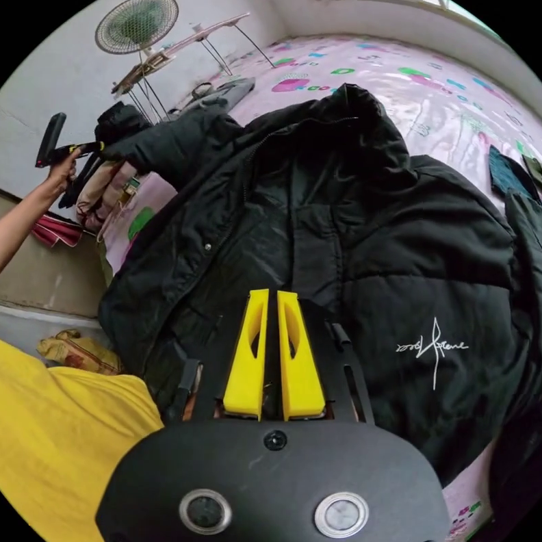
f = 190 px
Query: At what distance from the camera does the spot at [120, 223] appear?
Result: Roughly 64.7 cm.
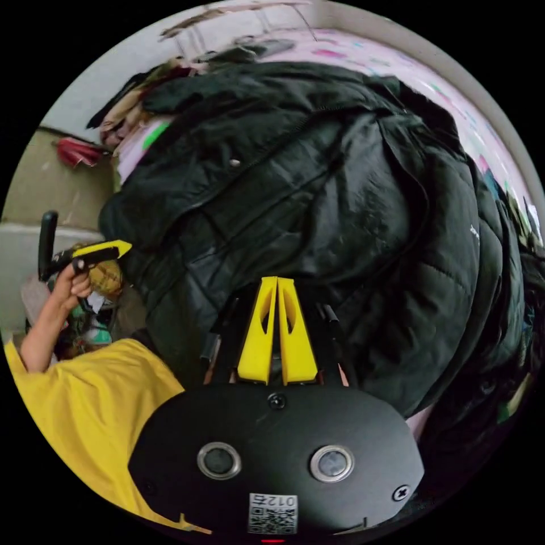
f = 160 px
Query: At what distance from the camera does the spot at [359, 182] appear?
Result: Roughly 15.3 cm.
